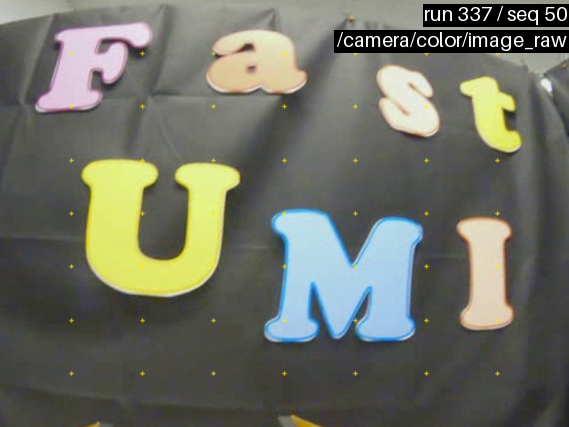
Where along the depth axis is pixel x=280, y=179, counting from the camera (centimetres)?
88.3
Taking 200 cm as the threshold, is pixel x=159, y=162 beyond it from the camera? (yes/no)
no
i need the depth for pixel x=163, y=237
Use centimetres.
80.9
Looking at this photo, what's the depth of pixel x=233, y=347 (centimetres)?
76.6
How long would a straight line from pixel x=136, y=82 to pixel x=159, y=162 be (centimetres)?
28.3
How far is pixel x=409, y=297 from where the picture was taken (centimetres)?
84.7
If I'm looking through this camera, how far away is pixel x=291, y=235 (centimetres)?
84.9
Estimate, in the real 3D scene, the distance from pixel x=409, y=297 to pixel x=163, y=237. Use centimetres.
59.7
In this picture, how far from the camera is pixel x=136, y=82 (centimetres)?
89.6
